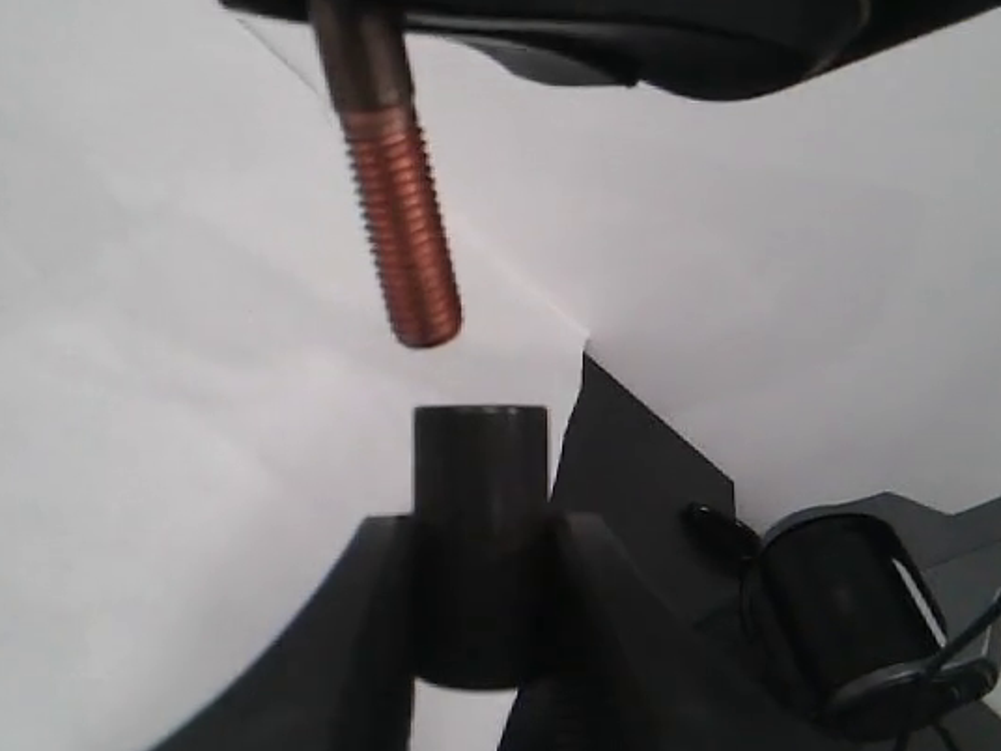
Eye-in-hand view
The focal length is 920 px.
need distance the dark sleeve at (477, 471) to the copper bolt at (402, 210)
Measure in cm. 3.4 cm.
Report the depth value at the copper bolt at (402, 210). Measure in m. 0.118 m.
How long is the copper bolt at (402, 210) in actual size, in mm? 44 mm.
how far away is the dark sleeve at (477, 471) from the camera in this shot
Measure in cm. 11.3 cm.
